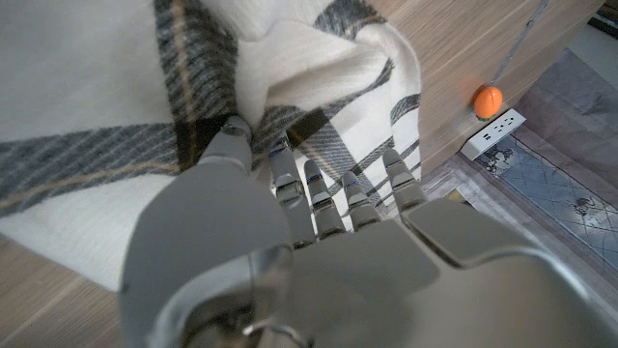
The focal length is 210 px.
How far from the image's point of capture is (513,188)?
0.616m

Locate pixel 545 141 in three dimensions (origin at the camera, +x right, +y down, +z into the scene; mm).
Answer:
(698, -100, 622)

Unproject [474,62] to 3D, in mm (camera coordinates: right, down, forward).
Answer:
(161, -102, 203)

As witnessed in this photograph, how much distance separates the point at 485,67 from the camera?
222 millimetres

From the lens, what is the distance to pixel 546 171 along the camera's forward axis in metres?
0.600

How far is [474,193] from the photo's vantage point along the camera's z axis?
25.54 inches

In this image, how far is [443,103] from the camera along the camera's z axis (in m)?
0.233

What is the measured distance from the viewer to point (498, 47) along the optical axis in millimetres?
207

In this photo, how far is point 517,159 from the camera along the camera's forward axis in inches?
25.13

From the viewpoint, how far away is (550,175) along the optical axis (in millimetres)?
592

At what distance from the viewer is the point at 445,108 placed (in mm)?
245

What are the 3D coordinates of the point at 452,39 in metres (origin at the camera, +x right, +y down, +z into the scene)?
(0.112, -0.097, 0.163)
